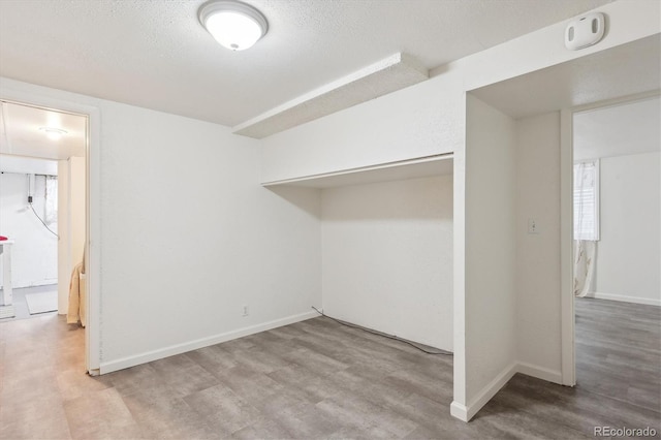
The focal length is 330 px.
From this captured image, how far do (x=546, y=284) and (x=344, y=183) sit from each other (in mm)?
2285

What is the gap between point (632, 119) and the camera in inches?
144

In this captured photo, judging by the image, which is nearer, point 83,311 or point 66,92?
point 66,92

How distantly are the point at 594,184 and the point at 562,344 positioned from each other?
4438mm

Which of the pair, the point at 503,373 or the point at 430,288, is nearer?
the point at 503,373

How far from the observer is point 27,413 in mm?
2309

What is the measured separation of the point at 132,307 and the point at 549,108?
4.03m

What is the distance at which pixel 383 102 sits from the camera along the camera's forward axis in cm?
275

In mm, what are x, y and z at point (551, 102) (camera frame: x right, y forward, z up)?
(1657, 2492, 881)

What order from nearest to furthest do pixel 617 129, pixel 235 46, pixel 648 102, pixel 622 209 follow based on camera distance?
pixel 235 46 < pixel 648 102 < pixel 617 129 < pixel 622 209

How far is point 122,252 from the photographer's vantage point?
3090 millimetres

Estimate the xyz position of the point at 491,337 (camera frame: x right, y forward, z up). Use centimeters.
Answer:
(122, 252, -89)

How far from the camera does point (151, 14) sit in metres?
1.79

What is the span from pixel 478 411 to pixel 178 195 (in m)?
3.25

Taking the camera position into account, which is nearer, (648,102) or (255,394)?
(255,394)

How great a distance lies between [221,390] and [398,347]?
179 centimetres

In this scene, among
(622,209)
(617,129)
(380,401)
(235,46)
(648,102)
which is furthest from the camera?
(622,209)

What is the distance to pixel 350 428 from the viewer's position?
2.13m

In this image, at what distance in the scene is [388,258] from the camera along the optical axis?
390cm

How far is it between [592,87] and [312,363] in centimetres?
308

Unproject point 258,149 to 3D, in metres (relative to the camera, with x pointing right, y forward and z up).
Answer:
(-0.89, 4.12, 0.88)

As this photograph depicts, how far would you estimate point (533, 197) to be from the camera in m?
2.83

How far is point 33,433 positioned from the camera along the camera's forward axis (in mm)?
2096
